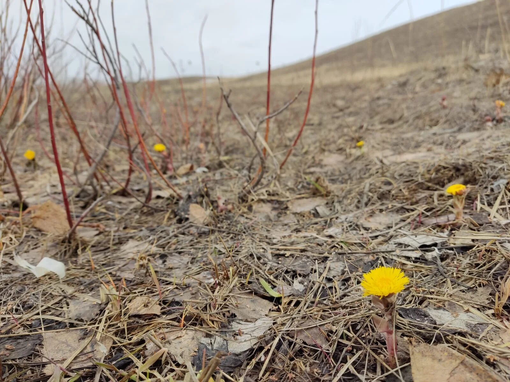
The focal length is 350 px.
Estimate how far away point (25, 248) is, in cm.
34.0
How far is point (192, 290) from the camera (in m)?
0.277
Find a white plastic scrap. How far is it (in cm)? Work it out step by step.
Pixel: (42, 266)
Opposite edges: (14, 261), (65, 270)
Span in the image = sqrt((65 - 14)^2 + (270 - 261)^2) = 52 px
Physical span: about 4.3 cm
Depth = focal length * physical span / span in the image = 350 * 4.3 / 52 = 28.9 cm
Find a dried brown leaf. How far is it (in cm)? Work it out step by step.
Pixel: (50, 218)
Opposite edges: (33, 207), (68, 230)
Span in the image = sqrt((68 - 33)^2 + (230 - 207)^2) = 42 px
Physical span: about 4.4 cm
Depth = focal length * physical span / span in the image = 350 * 4.4 / 42 = 36.7 cm
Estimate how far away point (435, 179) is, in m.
0.391
